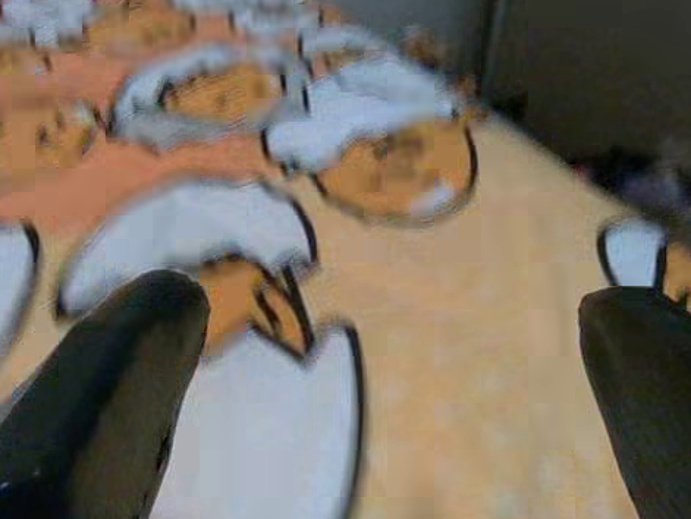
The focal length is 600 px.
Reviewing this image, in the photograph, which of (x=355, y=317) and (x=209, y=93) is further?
(x=209, y=93)

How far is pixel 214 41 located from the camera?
0.608 m

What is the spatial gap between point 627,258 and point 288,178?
0.706 feet

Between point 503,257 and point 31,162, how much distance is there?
326 mm

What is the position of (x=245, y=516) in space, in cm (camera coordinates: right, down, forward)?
(-3.7, 9.5, 22.6)

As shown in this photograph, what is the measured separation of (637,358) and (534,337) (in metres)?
0.218

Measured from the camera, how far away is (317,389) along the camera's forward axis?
10.63 inches

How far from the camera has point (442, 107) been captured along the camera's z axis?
493 mm

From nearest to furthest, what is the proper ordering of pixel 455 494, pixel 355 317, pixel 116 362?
pixel 116 362 → pixel 455 494 → pixel 355 317

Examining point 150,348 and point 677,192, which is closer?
point 150,348

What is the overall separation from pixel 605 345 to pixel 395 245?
10.00 inches

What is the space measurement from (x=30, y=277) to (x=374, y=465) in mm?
206

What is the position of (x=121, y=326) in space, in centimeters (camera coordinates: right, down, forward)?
(-2.9, 0.9, 7.9)

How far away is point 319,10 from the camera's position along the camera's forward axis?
70.2cm

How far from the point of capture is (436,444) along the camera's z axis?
9.90 inches

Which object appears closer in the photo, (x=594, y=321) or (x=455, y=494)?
(x=594, y=321)

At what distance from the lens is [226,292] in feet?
1.035

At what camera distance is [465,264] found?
33.6cm

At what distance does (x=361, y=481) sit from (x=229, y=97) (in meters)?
0.359

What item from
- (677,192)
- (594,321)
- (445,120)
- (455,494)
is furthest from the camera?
(677,192)

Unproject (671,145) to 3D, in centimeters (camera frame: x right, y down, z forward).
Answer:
(53.4, -18.7, 97.9)

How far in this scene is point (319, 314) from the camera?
12.00 inches

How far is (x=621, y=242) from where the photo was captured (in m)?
0.355
